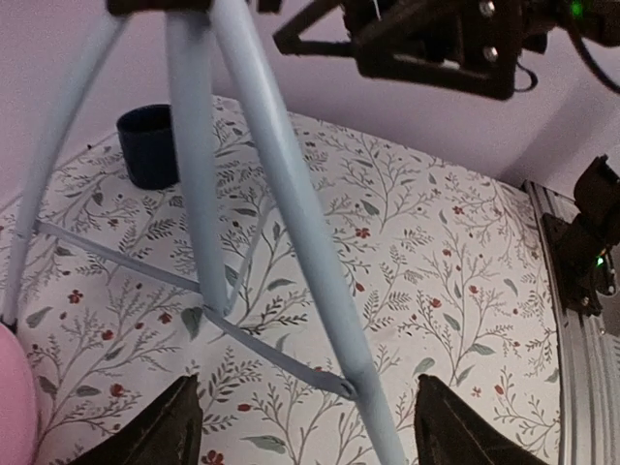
[request] quick q: pixel (x=343, y=384) under 8.1 cm from the cam?
[reply] no
[request] is the camera less than 30 cm away from pixel (x=322, y=304)
[reply] yes
[request] In this picture, how far from the camera is pixel (x=208, y=320)?
[reply] approximately 26.9 cm
[request] Which is nearest the camera out of pixel (x=407, y=227) and pixel (x=375, y=380)?
[reply] pixel (x=375, y=380)
[request] does the camera sit more than 13 cm from pixel (x=44, y=266)
[reply] yes
[request] If you measured straight from pixel (x=375, y=380) to pixel (x=343, y=384) with a ruler, what would you get?
[reply] approximately 1.3 cm
[request] Range to pixel (x=61, y=15)?
[reply] approximately 32.7 cm
